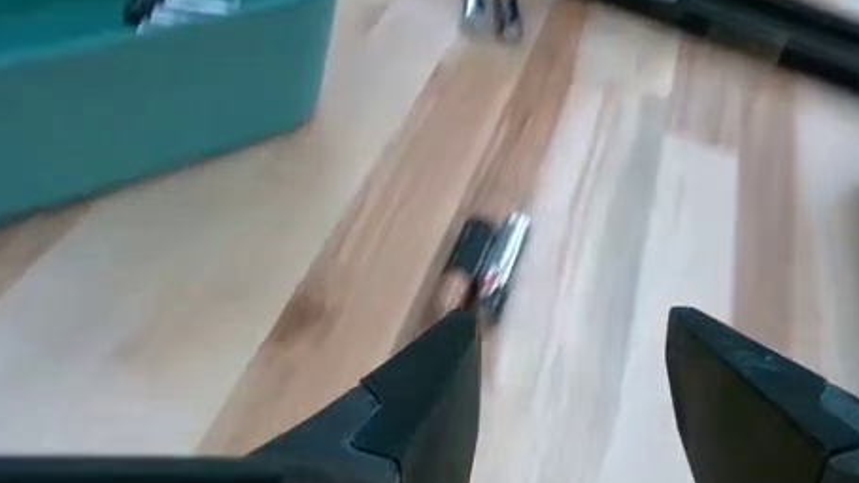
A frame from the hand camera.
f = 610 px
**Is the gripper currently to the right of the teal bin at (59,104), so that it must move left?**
Yes

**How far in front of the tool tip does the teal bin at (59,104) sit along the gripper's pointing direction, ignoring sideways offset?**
10.1 centimeters forward.

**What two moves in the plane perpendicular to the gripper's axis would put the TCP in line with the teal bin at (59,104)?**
15.7 centimeters left, 2.6 centimeters up.

